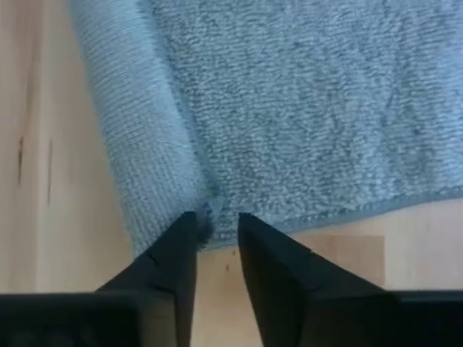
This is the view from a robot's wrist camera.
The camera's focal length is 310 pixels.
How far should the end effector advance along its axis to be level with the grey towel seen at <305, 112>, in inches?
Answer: Approx. 0.7 in.
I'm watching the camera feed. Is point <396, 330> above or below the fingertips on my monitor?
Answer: In the picture, point <396, 330> is below the fingertips.
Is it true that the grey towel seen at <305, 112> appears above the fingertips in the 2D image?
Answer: Yes.
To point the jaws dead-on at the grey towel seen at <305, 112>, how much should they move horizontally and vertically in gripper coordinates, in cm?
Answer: Aligning the claw with the grey towel seen at <305, 112> in the end effector's frame takes 2.9 cm right and 3.7 cm up.
